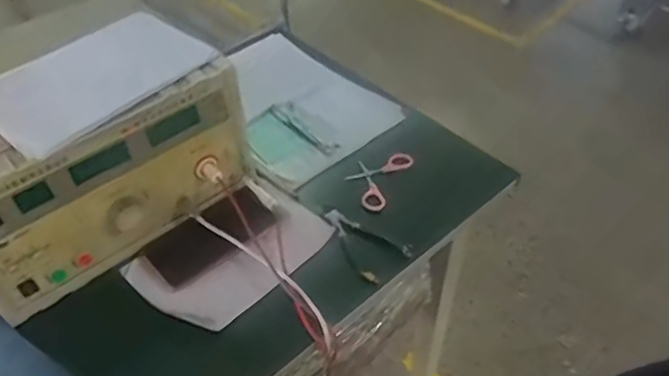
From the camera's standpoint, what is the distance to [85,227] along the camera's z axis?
0.613m

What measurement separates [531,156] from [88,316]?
1212 millimetres

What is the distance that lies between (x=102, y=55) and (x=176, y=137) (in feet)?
0.394

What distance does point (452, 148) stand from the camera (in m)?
0.783

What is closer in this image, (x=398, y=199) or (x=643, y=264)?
(x=398, y=199)

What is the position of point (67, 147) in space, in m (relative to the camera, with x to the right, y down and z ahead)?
(-0.250, -0.037, 0.548)

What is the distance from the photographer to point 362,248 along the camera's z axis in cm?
67.9

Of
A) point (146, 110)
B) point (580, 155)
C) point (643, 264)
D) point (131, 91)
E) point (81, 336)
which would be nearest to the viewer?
point (146, 110)

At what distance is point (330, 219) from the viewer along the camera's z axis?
27.48 inches

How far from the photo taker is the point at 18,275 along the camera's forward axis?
0.588 meters

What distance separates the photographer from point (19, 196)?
54.5 centimetres

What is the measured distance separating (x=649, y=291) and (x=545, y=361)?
46.3 centimetres

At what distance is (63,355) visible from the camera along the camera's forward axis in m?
0.722

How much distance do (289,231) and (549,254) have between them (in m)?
1.249

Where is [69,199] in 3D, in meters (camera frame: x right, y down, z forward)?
(-0.265, 0.012, 0.580)

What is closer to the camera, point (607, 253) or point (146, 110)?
point (146, 110)

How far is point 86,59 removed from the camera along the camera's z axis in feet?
2.103

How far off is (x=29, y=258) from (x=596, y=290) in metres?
1.603

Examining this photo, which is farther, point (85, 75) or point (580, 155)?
point (580, 155)

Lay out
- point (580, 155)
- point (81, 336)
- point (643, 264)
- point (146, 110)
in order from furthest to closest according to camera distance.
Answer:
point (643, 264)
point (580, 155)
point (81, 336)
point (146, 110)

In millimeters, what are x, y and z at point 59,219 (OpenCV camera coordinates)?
(-279, 33, 587)

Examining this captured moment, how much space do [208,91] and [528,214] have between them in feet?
4.432

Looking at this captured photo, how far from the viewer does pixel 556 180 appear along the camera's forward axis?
5.176ft
